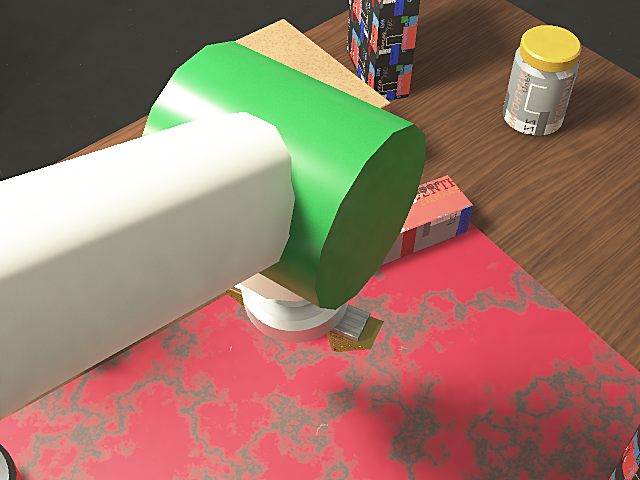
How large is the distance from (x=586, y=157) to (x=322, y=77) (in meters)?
0.273

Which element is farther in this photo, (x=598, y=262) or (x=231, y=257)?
(x=598, y=262)

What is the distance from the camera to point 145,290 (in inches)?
13.35

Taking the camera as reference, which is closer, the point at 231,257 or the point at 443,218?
the point at 231,257

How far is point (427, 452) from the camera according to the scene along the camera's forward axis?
2.206 feet

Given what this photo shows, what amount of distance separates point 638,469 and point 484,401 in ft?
0.463

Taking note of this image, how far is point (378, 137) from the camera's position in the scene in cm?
41.7

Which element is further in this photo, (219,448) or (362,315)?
(219,448)

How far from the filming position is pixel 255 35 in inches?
33.99

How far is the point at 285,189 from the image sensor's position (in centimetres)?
40.8

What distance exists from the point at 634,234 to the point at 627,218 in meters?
0.020

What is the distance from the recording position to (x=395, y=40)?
0.875 meters

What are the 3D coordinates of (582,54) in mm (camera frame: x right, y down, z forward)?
(287, -203, 989)

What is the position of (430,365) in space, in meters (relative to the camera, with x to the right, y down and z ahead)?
(0.088, 0.100, 0.722)

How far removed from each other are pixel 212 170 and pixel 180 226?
0.118 feet

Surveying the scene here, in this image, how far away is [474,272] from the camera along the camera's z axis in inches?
30.90

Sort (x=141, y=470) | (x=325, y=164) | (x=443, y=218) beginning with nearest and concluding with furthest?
1. (x=325, y=164)
2. (x=141, y=470)
3. (x=443, y=218)

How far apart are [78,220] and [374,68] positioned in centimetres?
61.3

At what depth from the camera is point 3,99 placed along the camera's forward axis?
2151 mm

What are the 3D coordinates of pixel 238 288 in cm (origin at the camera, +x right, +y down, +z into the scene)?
(-5.4, 3.2, 59.8)

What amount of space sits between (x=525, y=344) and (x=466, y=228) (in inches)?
4.95

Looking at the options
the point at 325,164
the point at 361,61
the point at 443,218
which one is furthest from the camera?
the point at 361,61

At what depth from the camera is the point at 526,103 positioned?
870 millimetres
